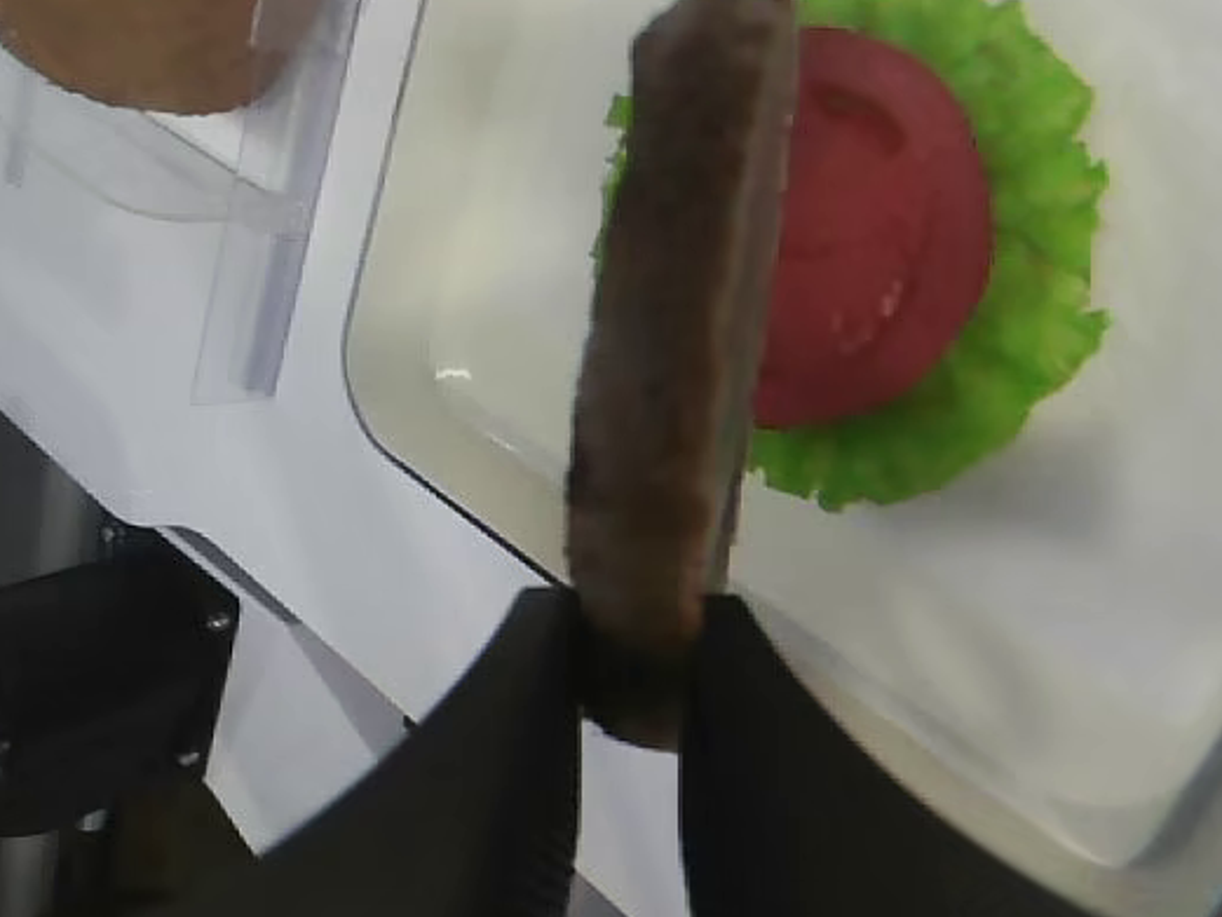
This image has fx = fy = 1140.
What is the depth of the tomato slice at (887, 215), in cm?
22.2
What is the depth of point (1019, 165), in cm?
22.0
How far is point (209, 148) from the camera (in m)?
0.399
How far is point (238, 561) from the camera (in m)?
0.422
